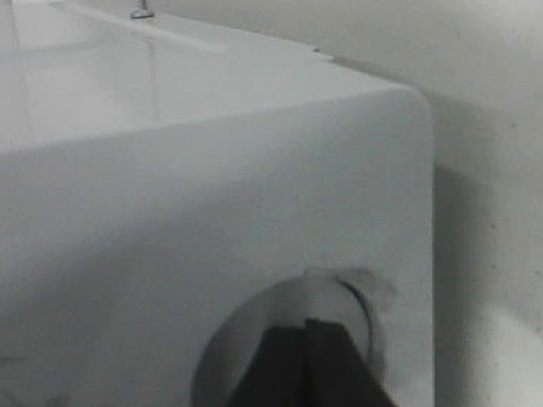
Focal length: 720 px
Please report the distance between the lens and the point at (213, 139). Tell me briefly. Depth: 11 cm.
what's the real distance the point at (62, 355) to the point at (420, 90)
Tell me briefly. Roughly 9 cm.
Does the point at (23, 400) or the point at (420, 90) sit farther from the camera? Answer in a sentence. The point at (420, 90) is further away.
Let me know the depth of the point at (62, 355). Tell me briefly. Roughly 10 cm.
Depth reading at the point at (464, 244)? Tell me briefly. 15 cm from the camera.
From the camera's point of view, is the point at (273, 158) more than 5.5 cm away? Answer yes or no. Yes
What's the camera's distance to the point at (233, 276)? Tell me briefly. Roughly 11 cm.
